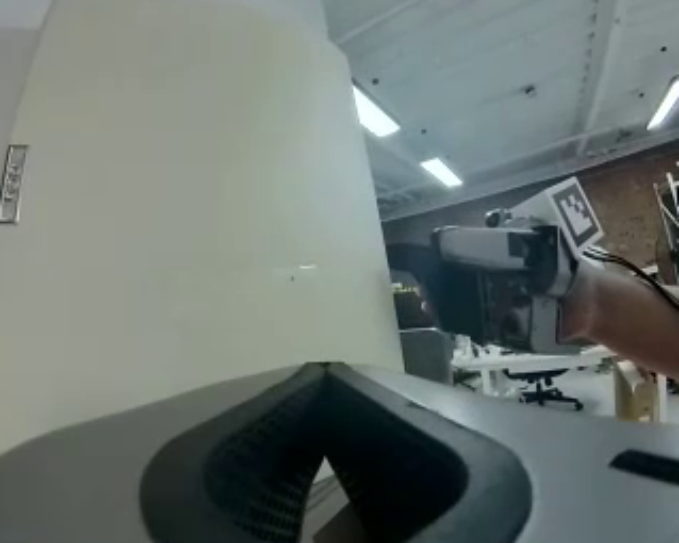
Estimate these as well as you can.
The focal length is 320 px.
Q: point (428, 218) vs point (130, 105), which is further away
A: point (428, 218)
Q: Is point (597, 307) nearer the camera than point (192, 79), or is it the reverse?
A: point (192, 79)
Q: Is point (528, 56) at a shallower depth than point (130, 252)? Reply YES or NO.
A: NO
Q: What's the spatial distance between point (130, 252) and point (367, 15)? A rough figure will do.
A: about 211 cm
